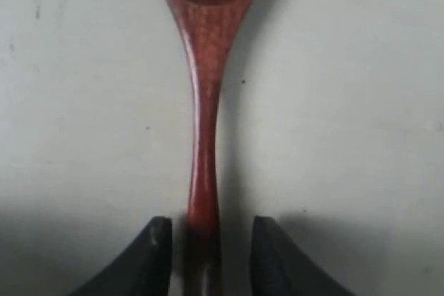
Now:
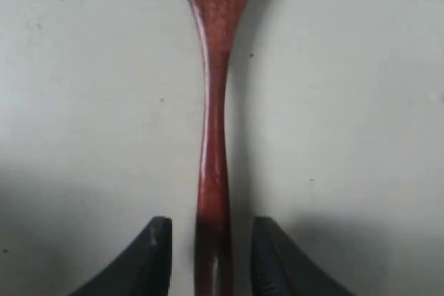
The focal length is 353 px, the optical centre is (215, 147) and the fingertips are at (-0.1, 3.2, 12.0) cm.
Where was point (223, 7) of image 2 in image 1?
[215, 33]
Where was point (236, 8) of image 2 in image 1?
[227, 34]
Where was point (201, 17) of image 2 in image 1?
[191, 43]
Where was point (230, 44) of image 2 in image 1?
[221, 72]
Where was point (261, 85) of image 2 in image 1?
[254, 110]
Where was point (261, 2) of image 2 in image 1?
[254, 27]
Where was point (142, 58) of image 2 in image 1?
[127, 84]
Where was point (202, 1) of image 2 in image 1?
[192, 26]
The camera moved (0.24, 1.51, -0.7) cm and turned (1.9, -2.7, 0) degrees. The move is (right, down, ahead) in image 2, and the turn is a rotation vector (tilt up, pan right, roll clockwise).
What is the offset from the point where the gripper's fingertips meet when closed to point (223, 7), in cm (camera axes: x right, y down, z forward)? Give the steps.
Same point in image 1: (215, 33)
Lens distortion: small
With the camera's turn undone = (215, 33) rotated by (-1.9, 2.7, 0) degrees = (232, 46)
Shift in y = 46 - 7 = 39 px
Pixels from centre = 46 - 147 = -101 px
Depth = (focal length * move down - pixels from centre * move ahead) / shift = (353 * 1.51 - (-101) * (-0.7)) / 39 = (533.03 - 70.7) / 39 = 462.33 / 39 = 11.9 cm
Right of the camera = (x - centre x) * depth / focal length = (223 - 215) * 11.9 / 353 = 0.3 cm
Down from the camera = (y - centre y) * depth / focal length = (7 - 147) * 11.9 / 353 = -4.7 cm
From the fingertips = (right, down, depth) - fingertips = (0.3, -4.7, 11.9) - (-0.1, 3.2, 12.0) = (0.4, -7.9, -0.1) cm
Is that point where the fingertips would close? no
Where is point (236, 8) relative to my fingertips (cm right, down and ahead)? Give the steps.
Same point in image 1: (227, 34)
Lens distortion: small
With the camera's turn undone = (227, 34) rotated by (-1.9, 2.7, 0) degrees = (243, 46)
Shift in y = 46 - 8 = 38 px
Pixels from centre = 46 - 147 = -101 px
Depth = (focal length * move down - pixels from centre * move ahead) / shift = (353 * 1.51 - (-101) * (-0.7)) / 38 = (533.03 - 70.7) / 38 = 462.33 / 38 = 12.2 cm
Right of the camera = (x - centre x) * depth / focal length = (236 - 215) * 12.2 / 353 = 0.7 cm
Down from the camera = (y - centre y) * depth / focal length = (8 - 147) * 12.2 / 353 = -4.8 cm
From the fingertips = (right, down, depth) - fingertips = (0.7, -4.8, 12.2) - (-0.1, 3.2, 12.0) = (0.8, -8.0, 0.2) cm
Is that point where the fingertips would close? no
